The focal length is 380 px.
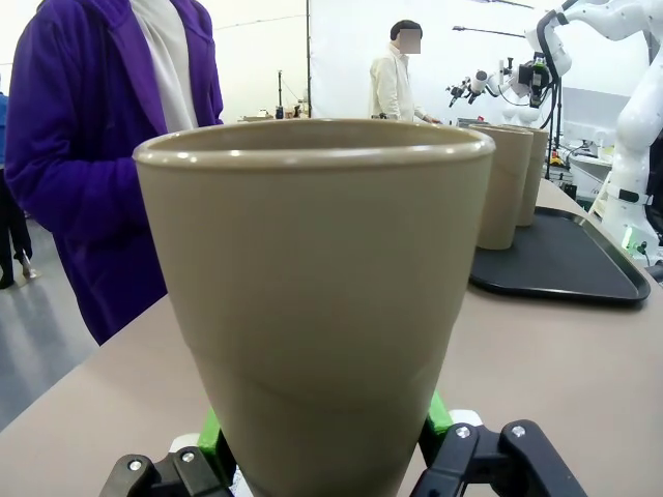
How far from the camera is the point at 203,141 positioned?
0.293 feet

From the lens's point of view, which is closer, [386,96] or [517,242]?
[517,242]

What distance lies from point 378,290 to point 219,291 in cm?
2.7

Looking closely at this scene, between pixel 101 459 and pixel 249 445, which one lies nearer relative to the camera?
pixel 249 445

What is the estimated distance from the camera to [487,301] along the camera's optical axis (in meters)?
0.324

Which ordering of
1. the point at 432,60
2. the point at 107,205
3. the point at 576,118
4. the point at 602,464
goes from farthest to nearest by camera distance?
the point at 432,60, the point at 576,118, the point at 107,205, the point at 602,464

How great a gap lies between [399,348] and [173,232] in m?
0.046

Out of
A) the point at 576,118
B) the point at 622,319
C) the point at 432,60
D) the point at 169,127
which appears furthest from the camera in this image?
the point at 432,60

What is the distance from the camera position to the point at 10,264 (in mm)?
2102

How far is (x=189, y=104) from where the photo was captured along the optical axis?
58.5 cm

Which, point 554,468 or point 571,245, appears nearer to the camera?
point 554,468

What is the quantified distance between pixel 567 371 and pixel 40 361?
212.4cm

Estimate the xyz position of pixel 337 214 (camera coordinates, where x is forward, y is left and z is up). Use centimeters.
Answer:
(5.3, -0.2, 0.6)

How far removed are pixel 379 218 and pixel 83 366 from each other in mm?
269

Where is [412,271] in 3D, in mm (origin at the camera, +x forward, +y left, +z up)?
(62, -15, -3)

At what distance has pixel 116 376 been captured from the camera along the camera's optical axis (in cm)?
22.4

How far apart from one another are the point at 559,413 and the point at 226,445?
208 mm

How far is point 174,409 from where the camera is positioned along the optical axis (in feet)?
0.667

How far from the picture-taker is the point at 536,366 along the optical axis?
0.239 m

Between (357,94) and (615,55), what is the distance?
241.0 cm

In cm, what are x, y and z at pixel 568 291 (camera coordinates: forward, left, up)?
(32.1, -24.2, -3.5)

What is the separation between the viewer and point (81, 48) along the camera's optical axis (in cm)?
39.2

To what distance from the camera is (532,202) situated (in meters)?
0.511
